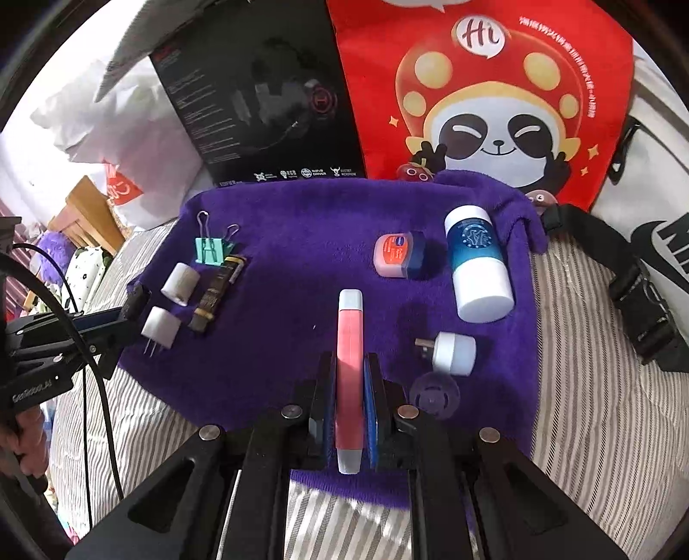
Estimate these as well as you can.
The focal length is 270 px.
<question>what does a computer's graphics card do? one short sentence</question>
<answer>it handles drawing images and video for the screen.</answer>
<question>How far do you reckon the small white plug located at (x=452, y=353) is from the pink tube located at (x=350, y=353), in cm? Tell me briefly.</question>
<answer>I get 5.6 cm.</answer>
<question>Estimate how far the white plug adapter located at (x=160, y=328) lies from the spot at pixel (x=406, y=253) in the physical scene. Measure in cm. Tell me briefly.</question>
<answer>About 20.7 cm apart.</answer>
<question>Is the pink jar located at (x=398, y=254) nearer to the camera than the pink tube located at (x=350, y=353), or the other way round? Tell me briefly.</question>
<answer>It's the pink tube.</answer>
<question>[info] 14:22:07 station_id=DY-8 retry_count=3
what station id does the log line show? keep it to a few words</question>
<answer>it's DY-8</answer>
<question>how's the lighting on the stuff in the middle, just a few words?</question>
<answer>bright enough to see clearly</answer>
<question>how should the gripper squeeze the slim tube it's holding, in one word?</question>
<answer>gently</answer>
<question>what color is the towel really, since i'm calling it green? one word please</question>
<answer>purple</answer>
<question>is the camera less than 5.6 cm away from the small white plug located at (x=452, y=353)
(Y/N)</question>
<answer>N</answer>
